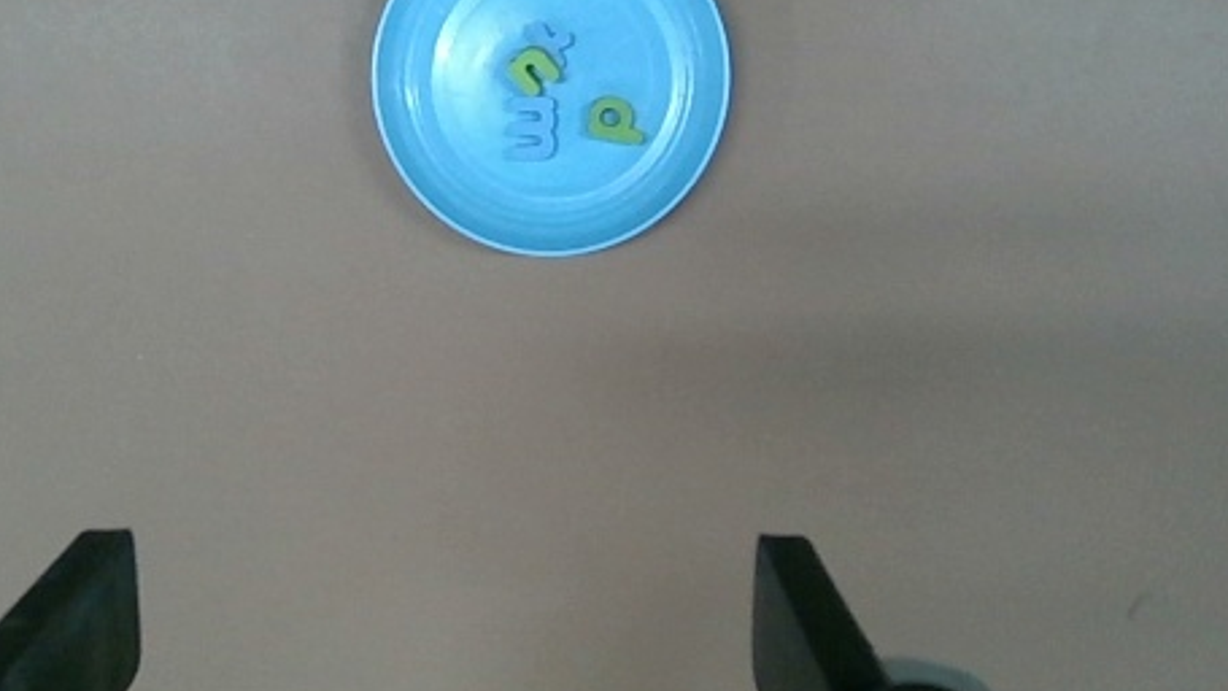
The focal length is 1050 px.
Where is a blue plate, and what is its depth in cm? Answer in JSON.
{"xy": [551, 52], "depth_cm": 59.8}
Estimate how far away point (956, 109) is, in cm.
60.1
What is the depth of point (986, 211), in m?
0.61
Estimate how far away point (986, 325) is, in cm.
61.2
